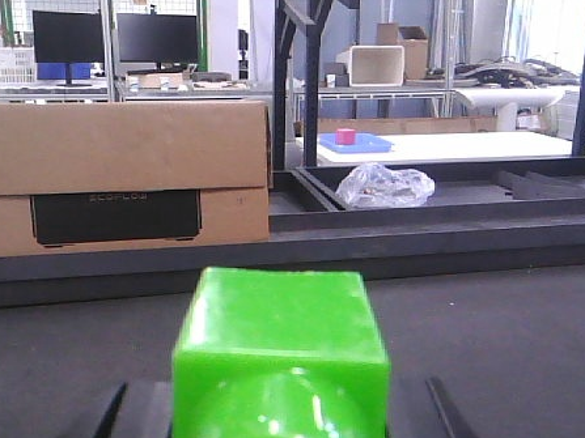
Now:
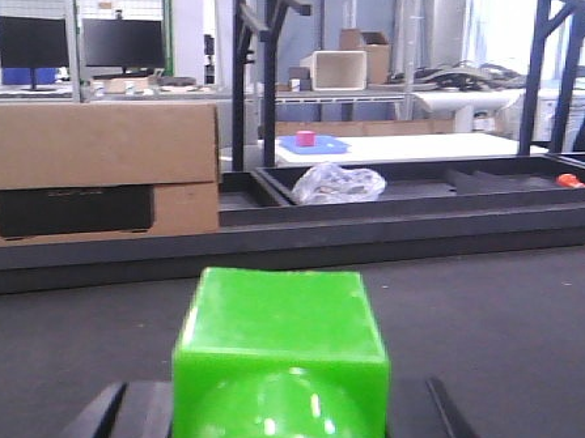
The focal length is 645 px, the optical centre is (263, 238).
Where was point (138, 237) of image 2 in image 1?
[184, 245]
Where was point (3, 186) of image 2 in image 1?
[42, 190]
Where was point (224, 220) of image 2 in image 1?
[271, 226]
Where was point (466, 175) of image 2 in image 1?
[519, 177]
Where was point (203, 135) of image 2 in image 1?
[254, 136]
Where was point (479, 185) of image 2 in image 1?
[534, 187]
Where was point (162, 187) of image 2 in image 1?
[211, 192]
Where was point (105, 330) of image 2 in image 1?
[150, 347]
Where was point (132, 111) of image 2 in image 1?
[179, 111]
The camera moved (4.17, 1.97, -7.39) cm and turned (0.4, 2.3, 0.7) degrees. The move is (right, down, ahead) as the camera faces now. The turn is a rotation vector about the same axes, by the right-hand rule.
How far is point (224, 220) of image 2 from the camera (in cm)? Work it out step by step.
Match in image 1: (271, 226)
Lens distortion: small
With the camera's turn undone = (271, 226) rotated by (-0.4, -2.3, -0.7) degrees = (245, 231)
Shift in x = 245 - 224 = 21 px
Pixels from centre = 245 - 263 = -18 px
Depth = (focal length · move right - pixels from centre · move ahead) / shift = (645 · 4.17 - (-18) · (-7.39)) / 21 = (2689.65 - 133.02) / 21 = 2556.63 / 21 = 121.7 cm
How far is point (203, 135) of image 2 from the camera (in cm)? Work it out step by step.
Match in image 1: (254, 136)
Lens distortion: small
With the camera's turn undone = (254, 136) rotated by (-0.4, -2.3, -0.7) degrees = (227, 141)
Shift in x = 227 - 203 = 24 px
Pixels from centre = 227 - 263 = -36 px
Depth = (focal length · move right - pixels from centre · move ahead) / shift = (645 · 4.17 - (-36) · (-7.39)) / 24 = (2689.65 - 266.04) / 24 = 2423.61 / 24 = 101.0 cm
